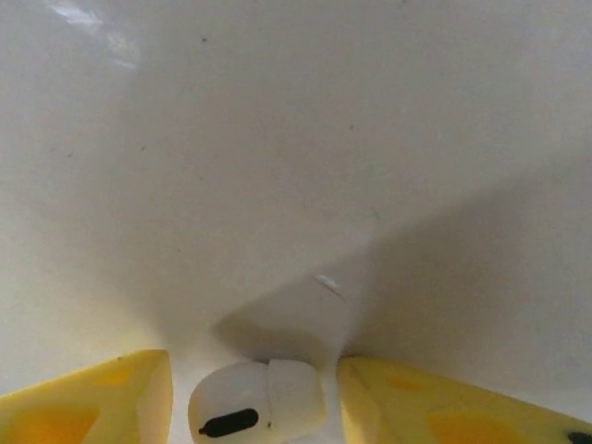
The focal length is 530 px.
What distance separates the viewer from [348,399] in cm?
8.9

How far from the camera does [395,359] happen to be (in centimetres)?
8.8

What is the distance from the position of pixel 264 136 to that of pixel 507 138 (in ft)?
0.09

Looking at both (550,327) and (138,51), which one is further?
(550,327)

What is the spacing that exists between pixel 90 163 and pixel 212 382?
41 mm

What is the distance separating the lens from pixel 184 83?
0.06 m

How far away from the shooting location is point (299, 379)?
8.7 cm

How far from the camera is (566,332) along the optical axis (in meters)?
0.08

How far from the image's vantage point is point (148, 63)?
0.194 ft

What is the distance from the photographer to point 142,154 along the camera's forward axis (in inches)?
2.64

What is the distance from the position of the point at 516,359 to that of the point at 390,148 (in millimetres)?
44

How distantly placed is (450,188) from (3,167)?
0.06m

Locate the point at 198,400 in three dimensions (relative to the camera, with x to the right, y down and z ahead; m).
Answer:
(-0.016, 0.029, 0.085)

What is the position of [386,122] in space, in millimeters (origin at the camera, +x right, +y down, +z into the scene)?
(10, -12, 62)

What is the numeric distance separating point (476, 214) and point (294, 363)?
4.0 centimetres

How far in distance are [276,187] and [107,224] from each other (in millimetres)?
26

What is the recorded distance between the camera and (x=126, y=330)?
89 mm

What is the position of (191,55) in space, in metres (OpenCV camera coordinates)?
(-0.012, -0.019, 0.058)

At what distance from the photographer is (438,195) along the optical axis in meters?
0.07

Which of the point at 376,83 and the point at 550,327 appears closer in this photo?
the point at 376,83
